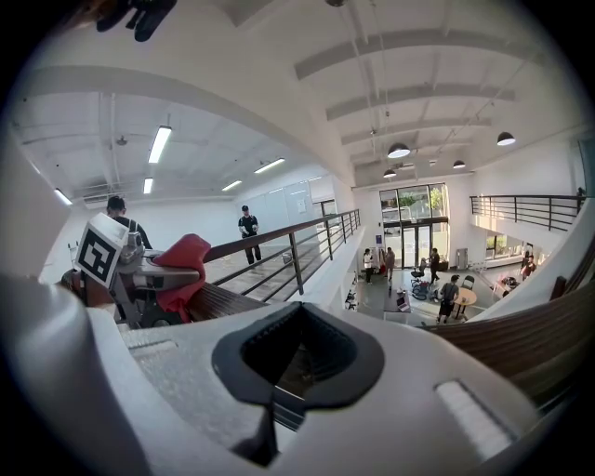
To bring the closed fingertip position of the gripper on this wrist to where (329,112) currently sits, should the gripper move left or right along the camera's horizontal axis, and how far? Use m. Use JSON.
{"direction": "right", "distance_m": 0.685}

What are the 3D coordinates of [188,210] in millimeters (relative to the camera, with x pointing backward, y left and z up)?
(-4663, 4556, 963)

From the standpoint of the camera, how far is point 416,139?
3.752 m

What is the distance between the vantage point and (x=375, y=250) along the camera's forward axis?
654.9cm

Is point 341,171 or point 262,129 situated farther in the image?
point 341,171

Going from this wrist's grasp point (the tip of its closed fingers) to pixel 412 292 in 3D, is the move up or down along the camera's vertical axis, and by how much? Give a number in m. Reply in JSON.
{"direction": "down", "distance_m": 2.256}

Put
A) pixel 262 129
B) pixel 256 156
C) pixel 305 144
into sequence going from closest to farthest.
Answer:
1. pixel 262 129
2. pixel 305 144
3. pixel 256 156

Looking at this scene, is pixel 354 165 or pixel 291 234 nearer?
pixel 291 234

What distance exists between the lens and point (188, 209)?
4.664m

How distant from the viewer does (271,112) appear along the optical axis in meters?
1.198

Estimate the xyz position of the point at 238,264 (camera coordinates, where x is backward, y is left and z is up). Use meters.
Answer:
(-4.116, 2.000, -0.935)

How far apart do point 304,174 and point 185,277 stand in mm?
5106

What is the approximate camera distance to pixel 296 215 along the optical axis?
16.683ft

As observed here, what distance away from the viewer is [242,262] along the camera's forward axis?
4291mm

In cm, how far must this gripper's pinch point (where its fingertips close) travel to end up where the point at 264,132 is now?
177.2

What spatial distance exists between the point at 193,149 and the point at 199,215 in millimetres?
2868

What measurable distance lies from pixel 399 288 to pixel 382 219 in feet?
11.637

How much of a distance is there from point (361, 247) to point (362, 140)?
5028 mm

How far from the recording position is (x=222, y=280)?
0.846 m

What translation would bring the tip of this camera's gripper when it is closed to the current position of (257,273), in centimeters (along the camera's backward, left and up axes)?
(-290.3, 99.0, -82.8)

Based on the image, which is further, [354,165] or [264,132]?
[354,165]

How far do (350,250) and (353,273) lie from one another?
1.291 meters

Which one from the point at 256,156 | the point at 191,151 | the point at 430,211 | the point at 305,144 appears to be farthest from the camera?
the point at 430,211

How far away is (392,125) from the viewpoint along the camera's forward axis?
3195 millimetres

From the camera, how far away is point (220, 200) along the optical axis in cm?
581.1

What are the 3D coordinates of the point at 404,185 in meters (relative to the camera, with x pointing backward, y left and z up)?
(-5.635, -4.894, 2.353)

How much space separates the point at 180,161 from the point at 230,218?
3325 millimetres
